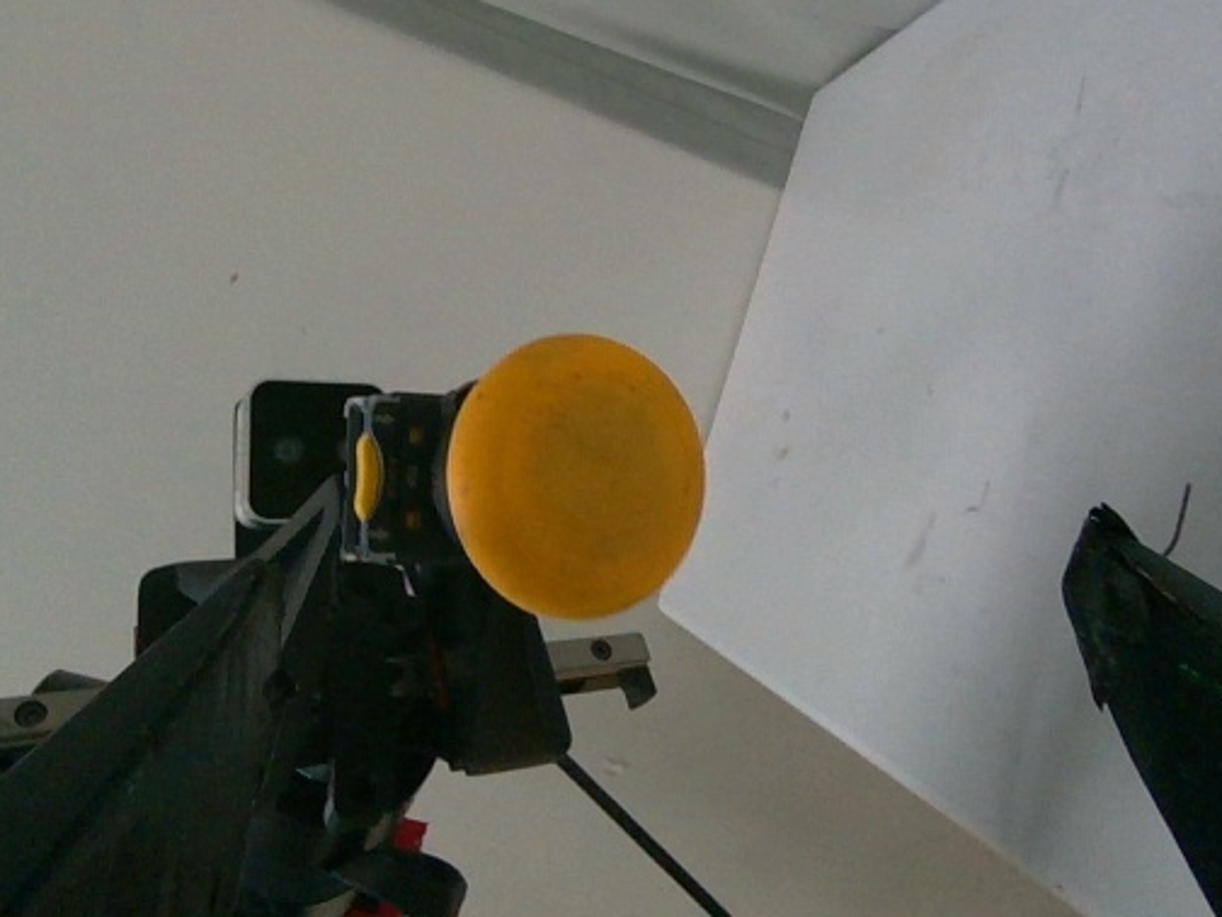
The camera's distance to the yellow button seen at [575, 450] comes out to 5 inches.
